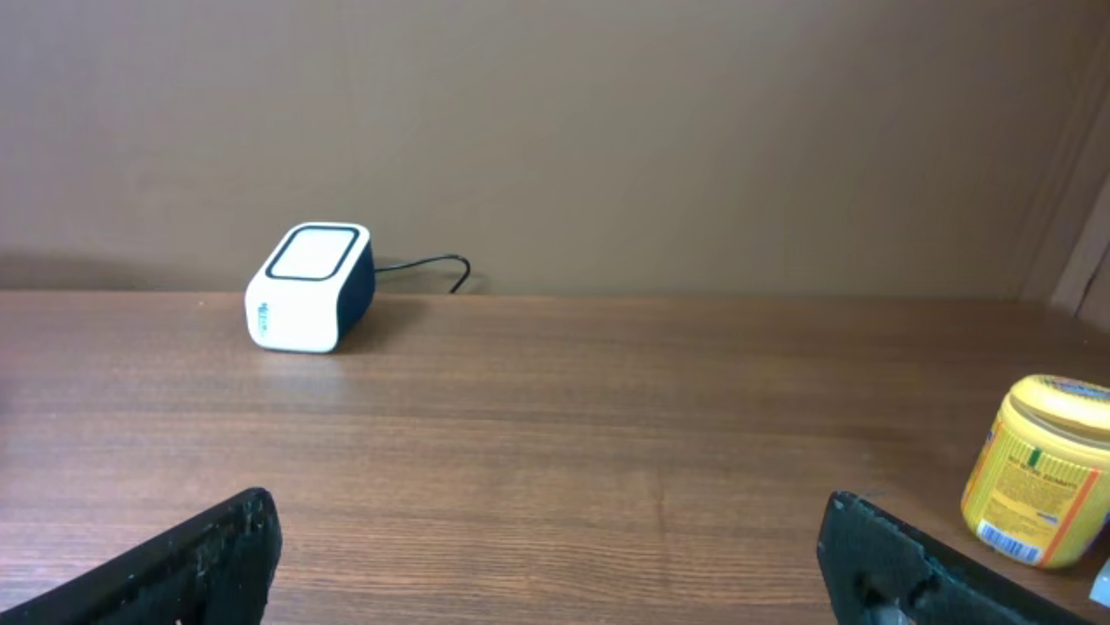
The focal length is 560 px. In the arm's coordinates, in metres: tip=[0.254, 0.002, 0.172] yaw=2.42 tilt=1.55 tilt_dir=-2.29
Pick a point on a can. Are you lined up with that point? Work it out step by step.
Can: pixel (1034, 506)
Spot straight below the gripper: below the picture
Offset right in the picture ≈ 0.259 m
Offset up in the picture ≈ 0.155 m
Picture right, in the arm's axes = (cos(yaw), sin(yaw)) = (cos(2.42), sin(2.42)) = (-0.751, 0.661)
Picture up, in the arm's axes = (-sin(yaw), cos(yaw)) = (-0.661, -0.751)
Move = offset right × picture right + offset up × picture up = 0.259 × (-0.751, 0.661) + 0.155 × (-0.661, -0.751) = (-0.297, 0.055) m
Goal = tip + move = (0.254, 0.002) + (-0.297, 0.055) = (-0.043, 0.057) m
Length of the move = √((-0.297)² + 0.055²) = 0.302 m
Lined up (within 0.02 m)? 0.302 ≥ 0.02, so no
